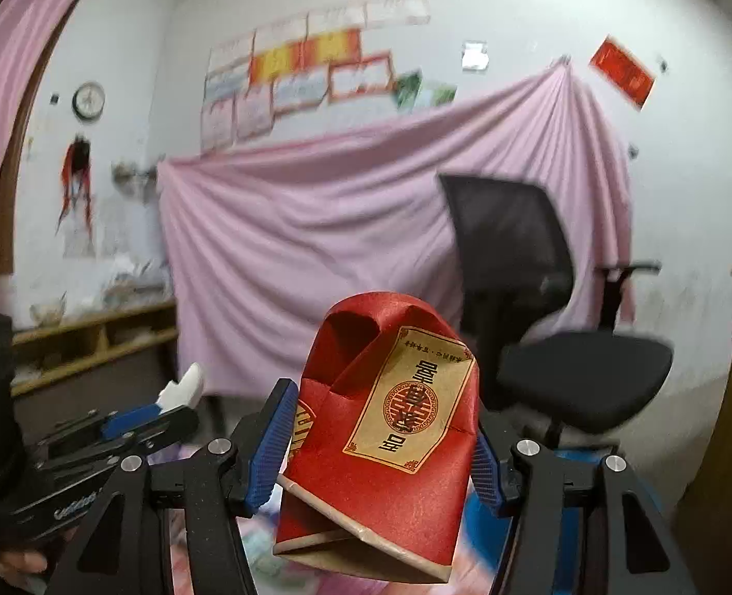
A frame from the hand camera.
What's the camera's distance to the point at (476, 542)? I'd say 249 mm.
What's the camera's distance to the point at (552, 114)? I'd say 932 mm.
What's the camera's distance to the point at (451, 246)? I'd say 1055 mm.
What's the camera's distance to the point at (464, 83)? I'd say 1009 mm.
